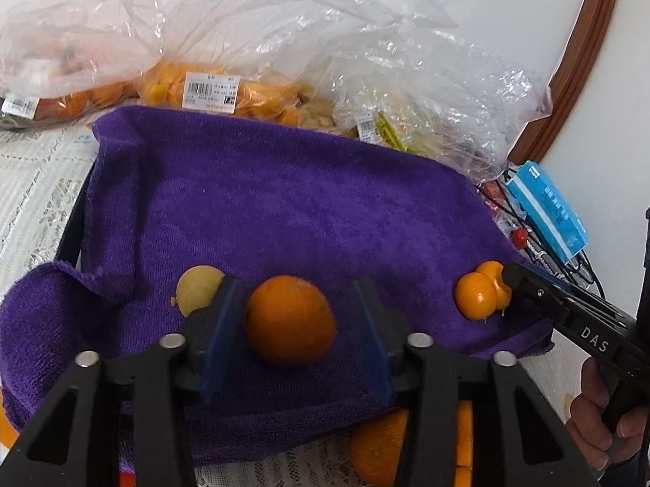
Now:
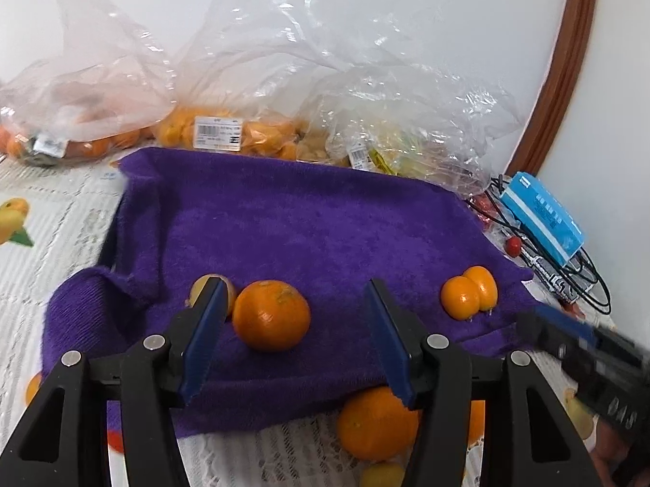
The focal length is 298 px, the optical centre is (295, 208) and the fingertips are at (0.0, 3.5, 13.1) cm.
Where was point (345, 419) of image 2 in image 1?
[361, 444]
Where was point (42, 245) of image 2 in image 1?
[4, 225]
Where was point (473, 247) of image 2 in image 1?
[486, 238]
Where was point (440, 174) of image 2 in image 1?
[453, 155]
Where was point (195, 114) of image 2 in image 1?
[185, 70]
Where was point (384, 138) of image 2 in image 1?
[398, 110]
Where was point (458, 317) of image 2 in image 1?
[472, 317]
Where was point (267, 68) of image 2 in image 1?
[274, 21]
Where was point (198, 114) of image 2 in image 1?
[189, 70]
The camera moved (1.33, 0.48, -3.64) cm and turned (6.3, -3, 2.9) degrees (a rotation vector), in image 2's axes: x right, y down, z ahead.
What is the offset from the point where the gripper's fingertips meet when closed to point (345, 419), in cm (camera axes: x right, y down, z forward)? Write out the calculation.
In image 1: (361, 444)
Lens distortion: too large to triangulate
Estimated depth ≈ 11.5 cm
Right of the camera ≈ 2.4 cm
Down from the camera ≈ 10.1 cm
Offset = (right, down, depth) - fingertips = (2.4, 10.1, 11.5) - (0.0, 3.5, 13.1) = (2.4, 6.6, -1.6) cm
If I closed now, would that point be between the fingertips? no
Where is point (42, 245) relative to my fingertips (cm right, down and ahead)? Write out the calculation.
In image 1: (4, 225)
Lens distortion: too large to triangulate
Estimated depth ≈ 16.2 cm
Right of the camera ≈ -19.0 cm
Down from the camera ≈ 2.8 cm
Offset = (right, down, depth) - fingertips = (-19.0, 2.8, 16.2) - (0.0, 3.5, 13.1) = (-19.0, -0.7, 3.1) cm
If I closed now, would that point be between the fingertips? no
